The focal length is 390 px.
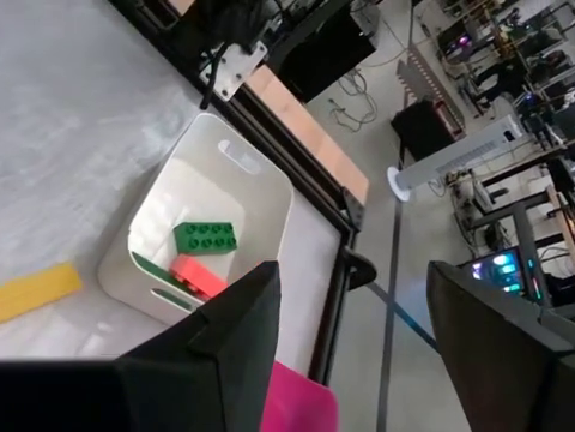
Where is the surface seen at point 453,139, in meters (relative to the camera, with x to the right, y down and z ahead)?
(1.376, -0.631, 3.153)

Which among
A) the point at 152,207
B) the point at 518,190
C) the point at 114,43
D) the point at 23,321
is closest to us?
the point at 23,321

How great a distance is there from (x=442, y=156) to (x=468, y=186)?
1.62 m

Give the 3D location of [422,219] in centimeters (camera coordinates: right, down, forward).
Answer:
(108.2, 2.3, 307.3)

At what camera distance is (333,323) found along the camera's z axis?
526 mm

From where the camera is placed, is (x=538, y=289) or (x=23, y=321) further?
(x=538, y=289)

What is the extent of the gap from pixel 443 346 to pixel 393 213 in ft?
9.04

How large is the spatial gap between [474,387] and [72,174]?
387 mm

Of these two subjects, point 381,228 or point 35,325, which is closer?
point 35,325

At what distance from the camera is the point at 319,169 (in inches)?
25.55

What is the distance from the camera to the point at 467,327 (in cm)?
8.0

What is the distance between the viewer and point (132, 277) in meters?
0.32

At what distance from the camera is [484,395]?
7.4 centimetres

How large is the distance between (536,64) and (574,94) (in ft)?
1.75

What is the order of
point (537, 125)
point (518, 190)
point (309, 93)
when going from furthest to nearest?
point (518, 190) > point (537, 125) > point (309, 93)

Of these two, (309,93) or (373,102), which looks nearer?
(309,93)

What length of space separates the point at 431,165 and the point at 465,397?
2.86 meters

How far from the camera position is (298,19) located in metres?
2.07

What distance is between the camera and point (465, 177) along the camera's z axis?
13.481 feet

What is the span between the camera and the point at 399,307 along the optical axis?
2.29 metres

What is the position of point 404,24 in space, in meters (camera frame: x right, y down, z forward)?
(1.507, -2.462, 4.921)

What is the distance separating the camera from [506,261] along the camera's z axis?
9.629ft

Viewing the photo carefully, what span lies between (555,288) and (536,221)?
77.5 centimetres
